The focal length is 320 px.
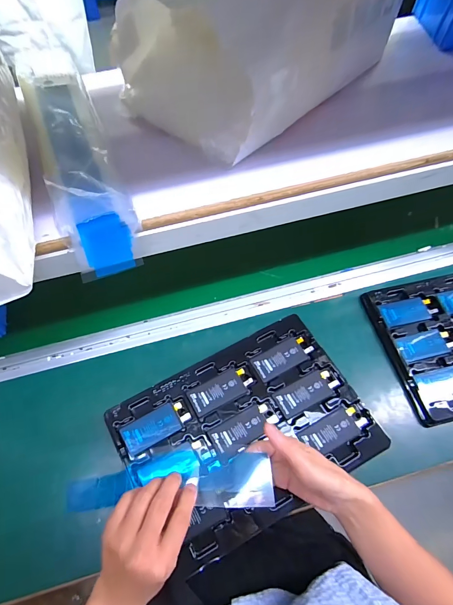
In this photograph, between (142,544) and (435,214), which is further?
(435,214)

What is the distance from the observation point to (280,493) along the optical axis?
1.321 ft

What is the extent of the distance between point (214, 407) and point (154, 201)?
0.939ft

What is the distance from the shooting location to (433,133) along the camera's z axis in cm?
51.0

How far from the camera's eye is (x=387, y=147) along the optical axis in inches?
20.50

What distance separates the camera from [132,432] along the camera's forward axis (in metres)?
0.425

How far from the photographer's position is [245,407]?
0.456 meters

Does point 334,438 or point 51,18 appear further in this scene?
point 51,18

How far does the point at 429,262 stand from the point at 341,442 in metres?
0.410

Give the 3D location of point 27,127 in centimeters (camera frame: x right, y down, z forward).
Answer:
(-24.7, -21.1, 39.4)

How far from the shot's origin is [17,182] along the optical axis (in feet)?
0.984

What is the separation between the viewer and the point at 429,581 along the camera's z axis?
1.100 ft

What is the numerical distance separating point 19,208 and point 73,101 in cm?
21.0

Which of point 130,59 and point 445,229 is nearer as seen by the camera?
point 130,59

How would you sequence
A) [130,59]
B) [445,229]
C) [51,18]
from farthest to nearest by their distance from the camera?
1. [51,18]
2. [445,229]
3. [130,59]

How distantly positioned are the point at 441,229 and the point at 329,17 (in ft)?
1.532

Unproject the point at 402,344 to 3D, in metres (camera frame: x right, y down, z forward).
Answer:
(0.279, 0.073, 0.542)

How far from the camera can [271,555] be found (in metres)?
0.442

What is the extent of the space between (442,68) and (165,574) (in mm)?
723

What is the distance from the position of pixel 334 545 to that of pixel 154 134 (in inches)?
24.57

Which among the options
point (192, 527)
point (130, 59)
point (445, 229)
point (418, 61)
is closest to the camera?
point (192, 527)

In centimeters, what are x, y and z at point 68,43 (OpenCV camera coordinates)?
(-47.8, -76.0, 99.1)

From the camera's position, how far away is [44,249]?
13.35 inches
